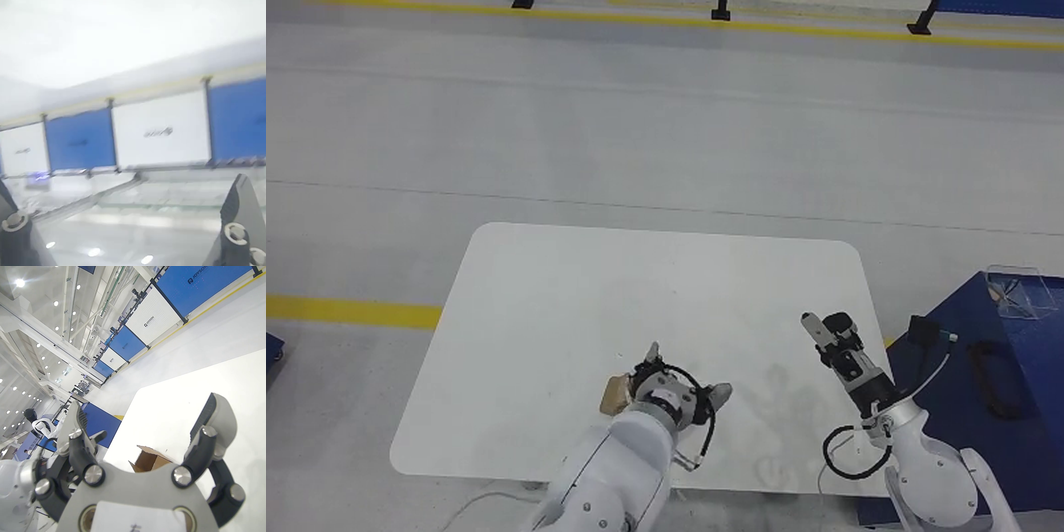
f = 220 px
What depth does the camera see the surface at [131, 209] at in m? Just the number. 4.71
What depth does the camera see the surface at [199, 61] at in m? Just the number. 2.43
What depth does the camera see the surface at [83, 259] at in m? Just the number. 4.71
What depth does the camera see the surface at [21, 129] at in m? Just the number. 4.25
